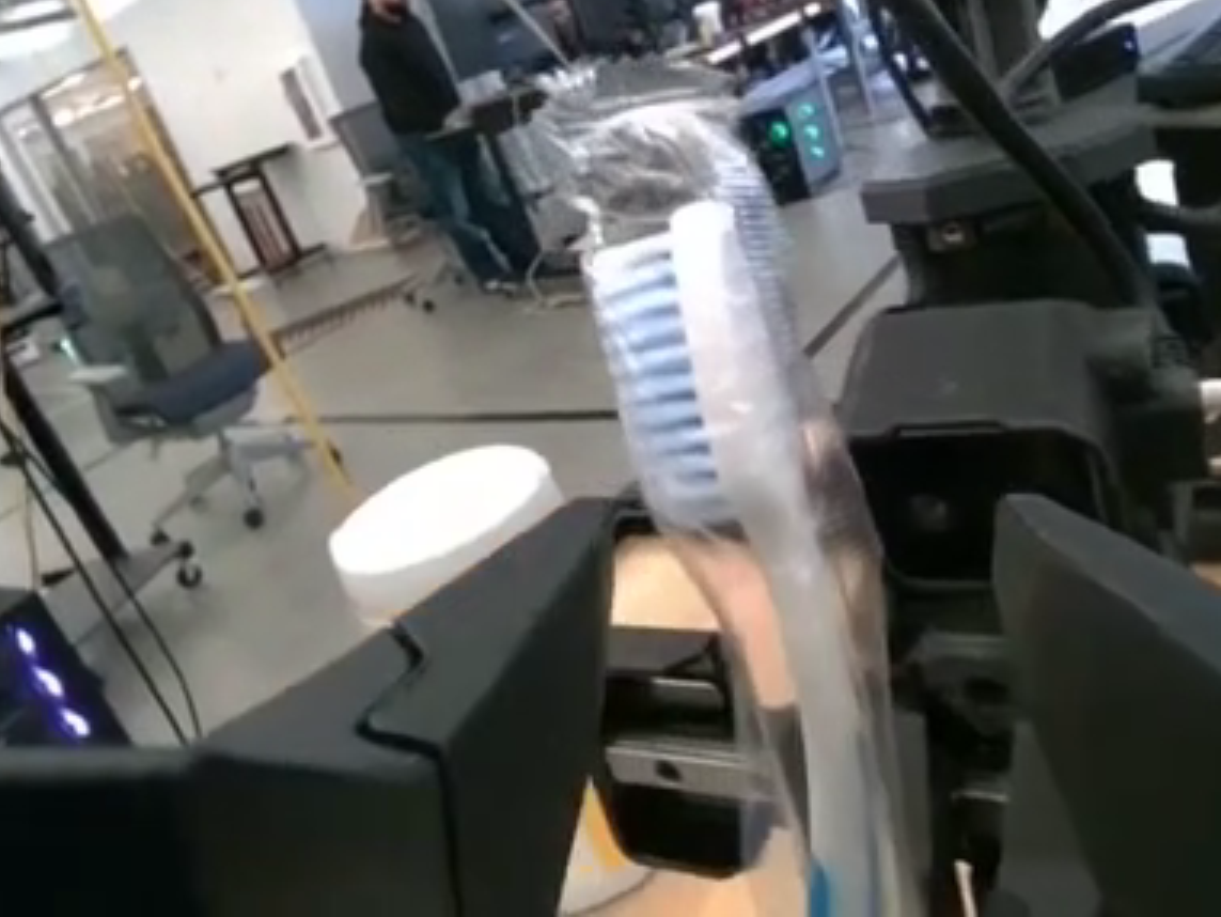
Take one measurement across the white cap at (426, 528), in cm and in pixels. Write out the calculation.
True size: about 10.3 cm
Edges: (343, 584), (537, 454)
Size in pixels = sqrt((537 - 343)^2 + (584 - 454)^2) = 234 px
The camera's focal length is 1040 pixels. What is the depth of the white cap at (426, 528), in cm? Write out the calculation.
Distance = focal length * true size / size in pixels = 1040 * 10.3 / 234 = 45.8 cm
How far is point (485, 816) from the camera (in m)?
0.066
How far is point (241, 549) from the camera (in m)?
3.248
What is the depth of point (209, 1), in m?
5.535
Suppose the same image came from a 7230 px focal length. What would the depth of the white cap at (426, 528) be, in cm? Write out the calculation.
Distance = focal length * true size / size in pixels = 7230 * 10.3 / 234 = 318.2 cm
